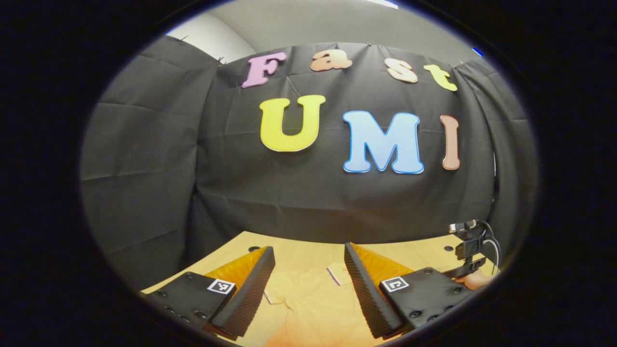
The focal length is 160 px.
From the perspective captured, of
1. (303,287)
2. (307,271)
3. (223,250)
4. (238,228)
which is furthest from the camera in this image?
(238,228)

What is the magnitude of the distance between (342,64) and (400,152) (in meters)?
0.701

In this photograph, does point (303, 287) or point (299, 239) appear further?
point (299, 239)

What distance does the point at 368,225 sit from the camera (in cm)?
66.0

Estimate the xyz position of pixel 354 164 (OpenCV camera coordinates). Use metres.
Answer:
(0.199, -0.067, 0.661)

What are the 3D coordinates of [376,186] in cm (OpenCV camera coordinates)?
(30.3, 4.8, 64.7)

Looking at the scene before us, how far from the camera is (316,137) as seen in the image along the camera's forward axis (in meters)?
0.701

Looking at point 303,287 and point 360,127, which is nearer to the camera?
point 303,287

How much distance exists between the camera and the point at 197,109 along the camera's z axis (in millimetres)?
855

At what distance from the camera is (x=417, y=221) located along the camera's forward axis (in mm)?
616

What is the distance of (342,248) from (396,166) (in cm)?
49.3

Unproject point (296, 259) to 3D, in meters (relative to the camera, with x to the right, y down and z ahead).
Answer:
(-0.053, 0.376, 0.539)

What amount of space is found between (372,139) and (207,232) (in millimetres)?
1206

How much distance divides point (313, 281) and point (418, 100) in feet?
3.466

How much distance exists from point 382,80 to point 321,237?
1.018 metres

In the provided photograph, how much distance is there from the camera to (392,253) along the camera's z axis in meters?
0.523

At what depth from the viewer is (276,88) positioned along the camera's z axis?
75.9 cm

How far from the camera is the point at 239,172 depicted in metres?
0.786

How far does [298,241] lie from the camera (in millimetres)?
696

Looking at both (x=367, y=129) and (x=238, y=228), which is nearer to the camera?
(x=367, y=129)

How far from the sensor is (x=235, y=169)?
791 mm

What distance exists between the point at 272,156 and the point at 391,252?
2.499 feet

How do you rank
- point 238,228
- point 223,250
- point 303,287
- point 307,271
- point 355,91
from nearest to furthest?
point 303,287 → point 307,271 → point 223,250 → point 355,91 → point 238,228
